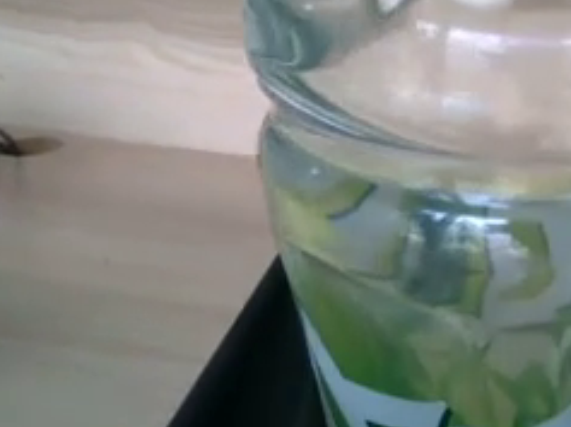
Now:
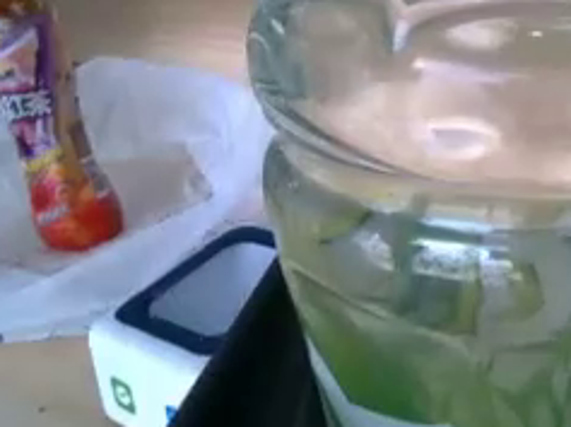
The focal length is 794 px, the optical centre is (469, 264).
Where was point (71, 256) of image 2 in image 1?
out of view
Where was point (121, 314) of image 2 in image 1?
out of view
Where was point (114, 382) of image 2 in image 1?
out of view
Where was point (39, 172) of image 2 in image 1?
out of view
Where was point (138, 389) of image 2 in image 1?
out of view
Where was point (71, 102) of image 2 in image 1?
out of view
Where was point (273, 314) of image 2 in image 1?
on the gripper
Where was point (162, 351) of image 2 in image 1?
out of view
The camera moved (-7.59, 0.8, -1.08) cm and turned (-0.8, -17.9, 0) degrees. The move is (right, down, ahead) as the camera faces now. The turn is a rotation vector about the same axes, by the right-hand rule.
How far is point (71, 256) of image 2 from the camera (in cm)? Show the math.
Same point in image 1: out of view, so can't triangulate
Estimated depth ≈ 61.6 cm
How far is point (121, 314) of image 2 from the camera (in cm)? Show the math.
Same point in image 1: out of view, so can't triangulate
Estimated depth ≈ 39.6 cm
